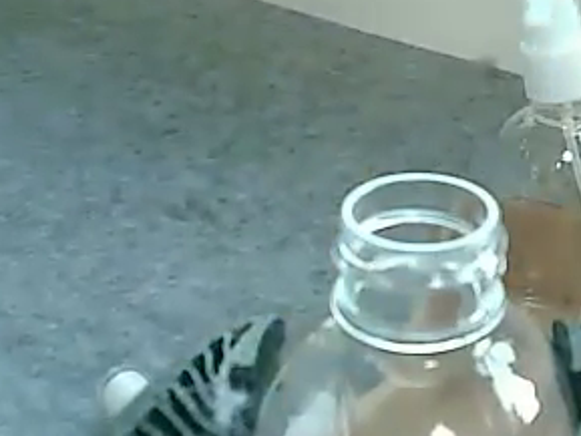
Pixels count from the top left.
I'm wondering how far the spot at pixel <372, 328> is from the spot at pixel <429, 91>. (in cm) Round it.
41 centimetres
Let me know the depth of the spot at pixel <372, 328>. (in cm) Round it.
10 centimetres
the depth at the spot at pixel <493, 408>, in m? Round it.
0.10 metres
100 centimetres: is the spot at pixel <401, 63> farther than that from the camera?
No
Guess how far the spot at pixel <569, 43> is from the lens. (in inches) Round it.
10 inches
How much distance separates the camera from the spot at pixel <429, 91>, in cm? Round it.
50 centimetres
